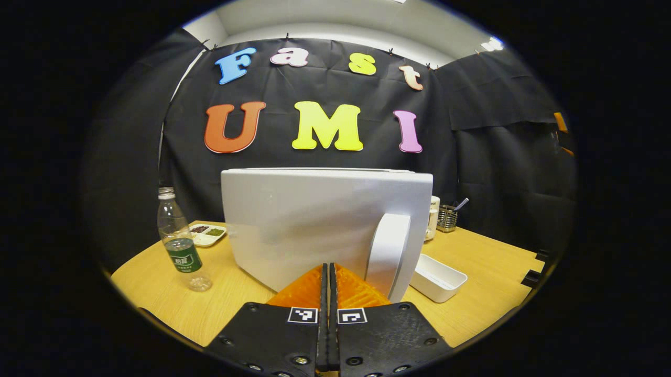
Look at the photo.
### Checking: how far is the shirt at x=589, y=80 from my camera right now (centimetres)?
no shirt visible

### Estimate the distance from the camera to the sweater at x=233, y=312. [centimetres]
no sweater in this image

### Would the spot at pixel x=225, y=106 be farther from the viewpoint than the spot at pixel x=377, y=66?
no

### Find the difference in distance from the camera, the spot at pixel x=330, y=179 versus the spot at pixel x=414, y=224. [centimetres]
2

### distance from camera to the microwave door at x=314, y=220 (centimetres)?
15

